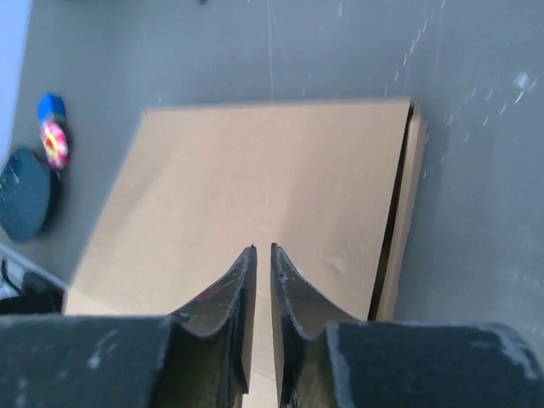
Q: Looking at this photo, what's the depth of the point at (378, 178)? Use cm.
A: Approximately 20.6 cm
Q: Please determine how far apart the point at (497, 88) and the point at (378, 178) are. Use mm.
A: Approximately 121 mm
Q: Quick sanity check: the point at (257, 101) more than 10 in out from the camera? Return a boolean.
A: True
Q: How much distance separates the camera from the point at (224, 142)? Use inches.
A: Approximately 10.6 in
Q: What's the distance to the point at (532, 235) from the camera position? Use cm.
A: Approximately 22.2 cm
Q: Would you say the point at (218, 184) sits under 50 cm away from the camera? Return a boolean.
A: True
